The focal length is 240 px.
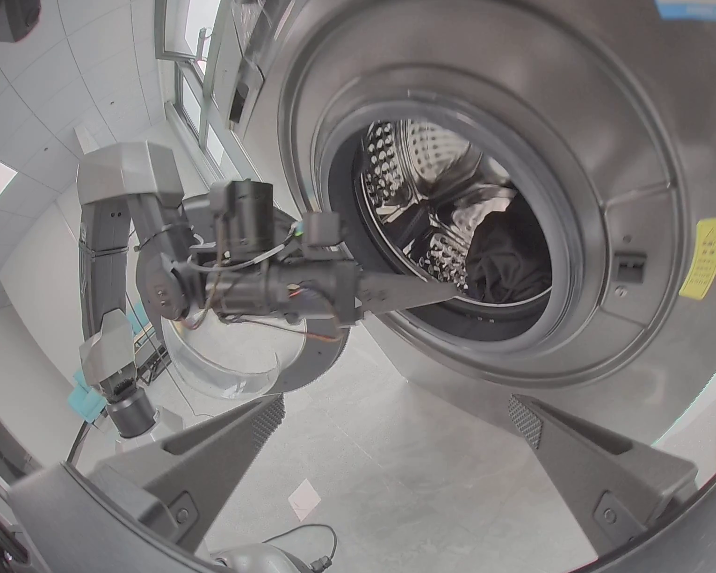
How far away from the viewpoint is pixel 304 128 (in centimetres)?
24.5

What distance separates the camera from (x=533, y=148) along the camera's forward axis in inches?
4.14

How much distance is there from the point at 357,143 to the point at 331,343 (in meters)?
0.355

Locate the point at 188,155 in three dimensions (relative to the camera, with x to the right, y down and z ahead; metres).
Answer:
(-2.256, -1.655, 2.592)

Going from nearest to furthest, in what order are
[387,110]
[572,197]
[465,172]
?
1. [572,197]
2. [387,110]
3. [465,172]

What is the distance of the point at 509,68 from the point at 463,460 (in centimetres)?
62.3

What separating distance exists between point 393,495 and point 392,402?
0.257 metres

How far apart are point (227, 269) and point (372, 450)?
0.590m

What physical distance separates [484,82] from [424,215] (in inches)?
18.91

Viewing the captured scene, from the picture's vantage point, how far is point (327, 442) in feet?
2.149

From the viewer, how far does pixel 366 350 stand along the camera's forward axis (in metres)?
0.899

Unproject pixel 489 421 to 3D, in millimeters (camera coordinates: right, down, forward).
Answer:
(286, 309, 454)

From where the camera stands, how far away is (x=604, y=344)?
0.139 meters

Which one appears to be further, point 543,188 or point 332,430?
point 332,430

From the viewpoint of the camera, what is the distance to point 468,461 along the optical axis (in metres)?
0.421

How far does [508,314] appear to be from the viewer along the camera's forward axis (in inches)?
11.24

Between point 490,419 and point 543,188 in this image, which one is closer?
point 543,188

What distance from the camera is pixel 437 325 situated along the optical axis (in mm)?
357

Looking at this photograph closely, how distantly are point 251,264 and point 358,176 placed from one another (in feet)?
0.660

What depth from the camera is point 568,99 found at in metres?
0.071

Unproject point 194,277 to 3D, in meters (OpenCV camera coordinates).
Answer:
(-0.161, -0.008, 0.217)

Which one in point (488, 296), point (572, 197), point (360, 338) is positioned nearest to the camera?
point (572, 197)

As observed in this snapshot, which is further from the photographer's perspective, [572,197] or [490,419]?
[490,419]
